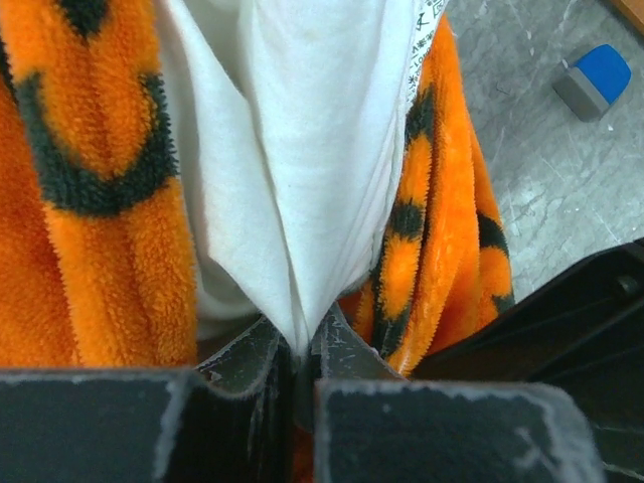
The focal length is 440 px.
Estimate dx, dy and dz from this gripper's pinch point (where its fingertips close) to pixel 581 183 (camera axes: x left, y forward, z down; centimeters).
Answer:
(-22.0, 20.8, -6.7)

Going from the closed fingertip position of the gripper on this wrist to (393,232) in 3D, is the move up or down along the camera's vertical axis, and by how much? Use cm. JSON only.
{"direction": "up", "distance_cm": 2.1}

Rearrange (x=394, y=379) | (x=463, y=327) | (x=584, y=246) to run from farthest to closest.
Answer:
(x=584, y=246)
(x=463, y=327)
(x=394, y=379)

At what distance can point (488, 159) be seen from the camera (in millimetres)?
345

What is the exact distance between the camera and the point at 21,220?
9.8 centimetres

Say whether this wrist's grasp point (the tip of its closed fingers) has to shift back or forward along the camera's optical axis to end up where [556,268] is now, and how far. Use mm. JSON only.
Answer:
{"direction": "forward", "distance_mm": 199}

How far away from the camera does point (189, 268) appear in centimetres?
9.1

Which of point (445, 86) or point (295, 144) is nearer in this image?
point (295, 144)

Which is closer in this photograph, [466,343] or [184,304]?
[184,304]

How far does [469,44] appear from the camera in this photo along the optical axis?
1.148 feet

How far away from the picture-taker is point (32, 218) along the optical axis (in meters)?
0.10

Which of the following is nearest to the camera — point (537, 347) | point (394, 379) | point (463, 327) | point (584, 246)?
point (394, 379)

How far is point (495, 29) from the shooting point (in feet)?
1.16

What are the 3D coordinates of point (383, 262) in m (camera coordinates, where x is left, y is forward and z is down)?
(-0.018, 0.124, 0.006)

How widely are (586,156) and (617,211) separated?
5.4 cm

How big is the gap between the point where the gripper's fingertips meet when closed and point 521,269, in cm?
25.4

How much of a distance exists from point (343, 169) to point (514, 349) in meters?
0.08

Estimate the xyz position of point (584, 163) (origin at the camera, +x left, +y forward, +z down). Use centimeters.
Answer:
(-22.0, 35.9, -6.5)

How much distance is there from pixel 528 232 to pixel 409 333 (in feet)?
0.85

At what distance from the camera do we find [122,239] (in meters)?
0.08

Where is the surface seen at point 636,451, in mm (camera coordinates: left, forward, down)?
(-67, 91, 45)

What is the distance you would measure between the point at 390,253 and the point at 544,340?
0.05 metres

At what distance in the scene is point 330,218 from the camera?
3.86 inches

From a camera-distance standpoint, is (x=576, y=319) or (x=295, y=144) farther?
(x=576, y=319)

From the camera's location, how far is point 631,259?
119mm

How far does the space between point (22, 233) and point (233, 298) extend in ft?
0.16

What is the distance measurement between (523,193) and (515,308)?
0.799ft
